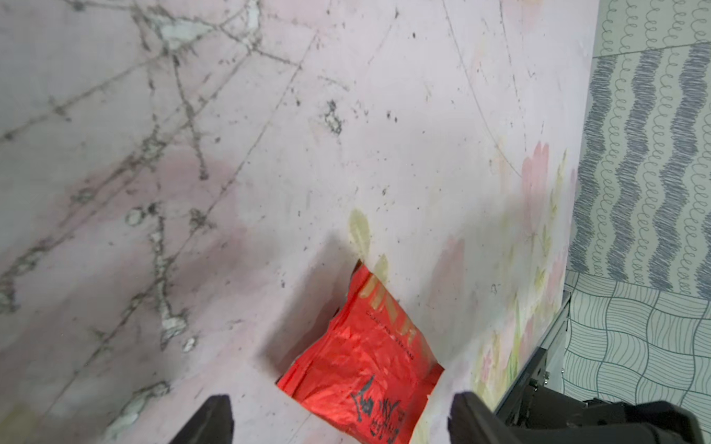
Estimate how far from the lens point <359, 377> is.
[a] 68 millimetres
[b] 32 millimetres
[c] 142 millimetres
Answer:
[c] 142 millimetres
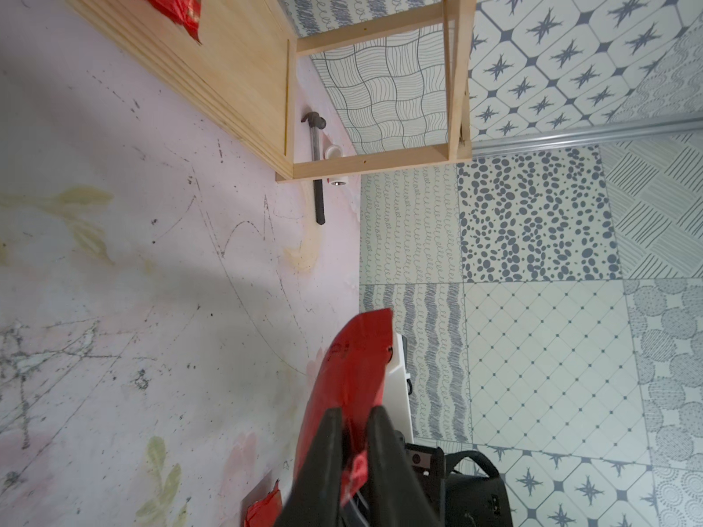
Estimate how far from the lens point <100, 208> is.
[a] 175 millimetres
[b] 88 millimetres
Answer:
[a] 175 millimetres
